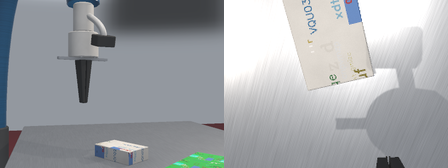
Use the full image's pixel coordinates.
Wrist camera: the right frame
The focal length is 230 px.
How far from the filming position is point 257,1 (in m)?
0.24

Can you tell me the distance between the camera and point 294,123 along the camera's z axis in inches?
9.91

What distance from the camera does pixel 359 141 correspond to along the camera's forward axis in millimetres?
245

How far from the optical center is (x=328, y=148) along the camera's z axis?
25.1 centimetres

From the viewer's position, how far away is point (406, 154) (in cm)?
23.9

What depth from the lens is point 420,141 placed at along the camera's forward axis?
0.771ft
